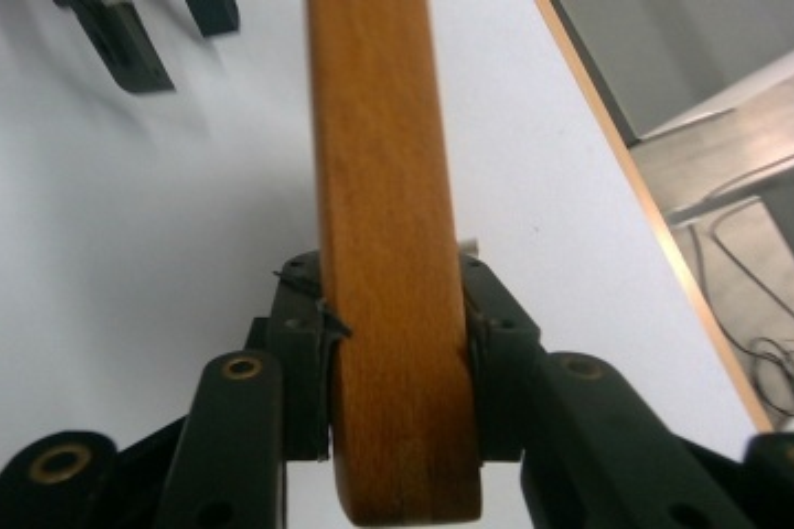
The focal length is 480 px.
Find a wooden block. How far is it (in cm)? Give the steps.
Location: (387, 274)
Endpoints: (323, 265), (457, 255)
Size in pixels = sqrt((457 - 323)^2 + (265 - 255)^2) = 134 px
Real size ≈ 2.4 cm
Depth = focal length * real size / size in pixels = 480 * 2.4 / 134 = 8.6 cm
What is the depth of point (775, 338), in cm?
164.8
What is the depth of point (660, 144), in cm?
171.5
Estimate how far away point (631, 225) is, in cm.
37.7
